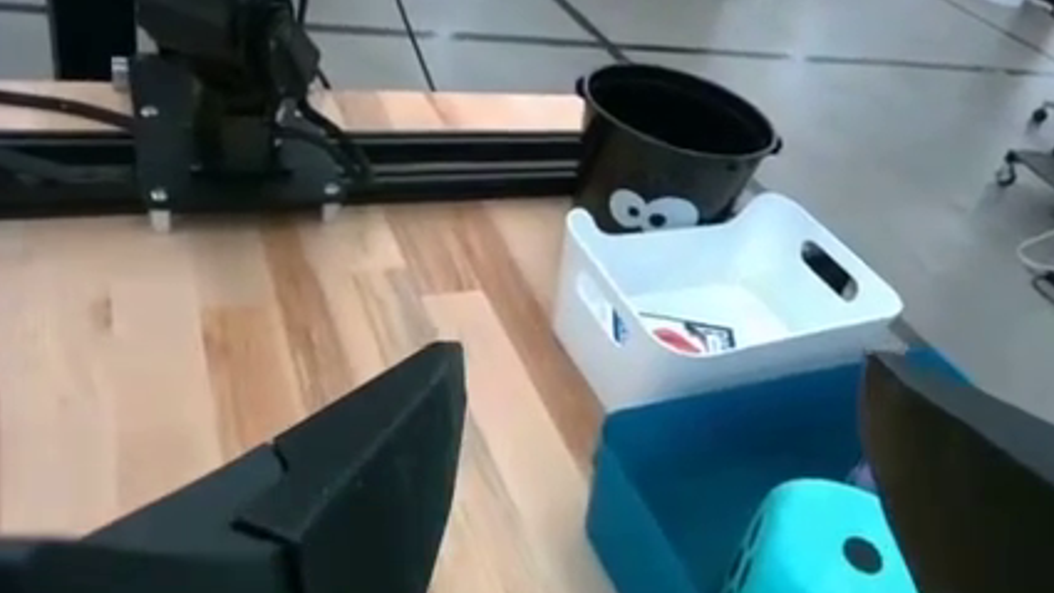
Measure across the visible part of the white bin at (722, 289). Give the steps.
Actual size ≈ 21.4 cm
Opposite edges: (555, 318), (856, 257)
Apparent size = √((856 − 555)² + (318 − 257)²) = 307 px
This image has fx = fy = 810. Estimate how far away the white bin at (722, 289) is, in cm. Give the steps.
Depth = focal length × actual size ÷ apparent size = 810 × 21.4 ÷ 307 = 56.5 cm
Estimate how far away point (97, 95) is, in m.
0.617
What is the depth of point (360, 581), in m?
0.072
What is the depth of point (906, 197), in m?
3.036
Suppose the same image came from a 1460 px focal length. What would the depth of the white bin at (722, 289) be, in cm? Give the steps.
Depth = focal length × actual size ÷ apparent size = 1460 × 21.4 ÷ 307 = 101.8 cm
